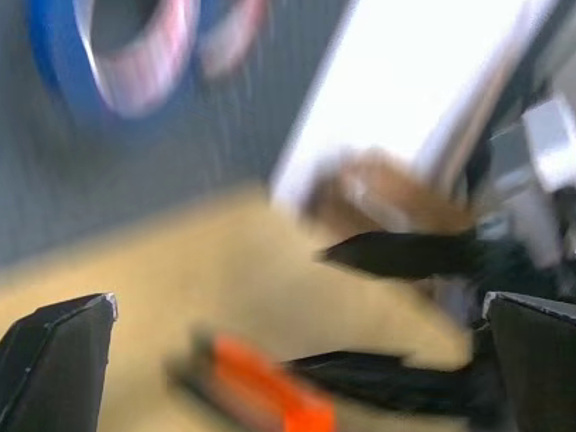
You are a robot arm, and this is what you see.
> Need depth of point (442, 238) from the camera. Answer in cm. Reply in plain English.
I'd estimate 25.3 cm.
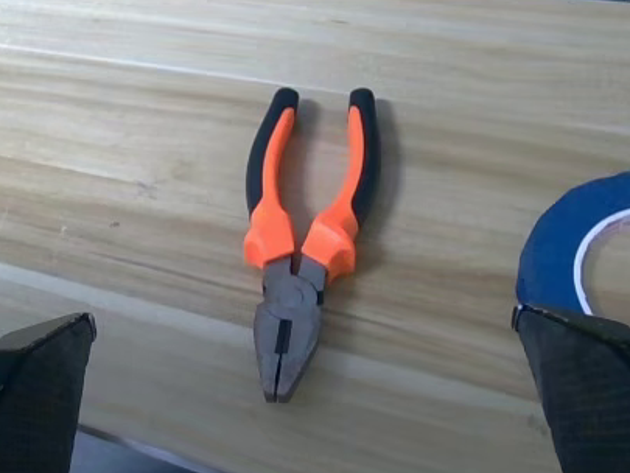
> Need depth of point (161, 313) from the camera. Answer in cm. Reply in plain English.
I'd estimate 23.2 cm.
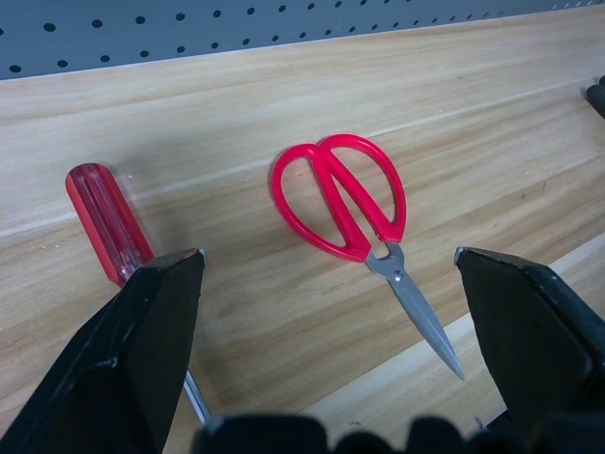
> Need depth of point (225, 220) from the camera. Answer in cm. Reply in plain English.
I'd estimate 21.7 cm.
